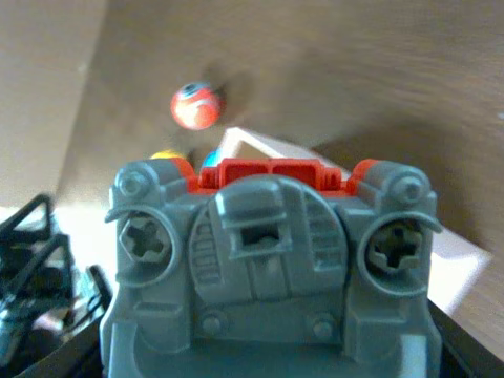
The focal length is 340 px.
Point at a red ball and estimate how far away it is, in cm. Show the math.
Pixel: (195, 101)
Edge pixels: (179, 90), (212, 123)
Size in pixels = sqrt((212 - 179)^2 + (123 - 90)^2) = 47 px
Actual size ≈ 6.2 cm
Distance from the camera = focal length * actual size / size in pixels = 340 * 6.2 / 47 = 44.9 cm
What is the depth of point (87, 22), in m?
0.820
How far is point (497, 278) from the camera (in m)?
0.229
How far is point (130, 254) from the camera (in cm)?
7.1
